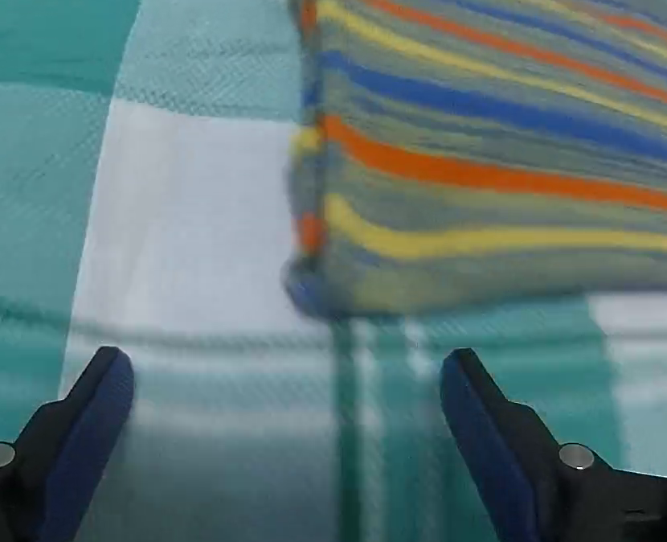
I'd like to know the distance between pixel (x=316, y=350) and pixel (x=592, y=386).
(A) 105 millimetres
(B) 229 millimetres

(A)

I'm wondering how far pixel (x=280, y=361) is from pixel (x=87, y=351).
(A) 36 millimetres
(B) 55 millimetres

(B)

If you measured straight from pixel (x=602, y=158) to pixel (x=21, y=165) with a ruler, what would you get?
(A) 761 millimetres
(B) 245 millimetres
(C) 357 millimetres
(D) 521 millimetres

(B)

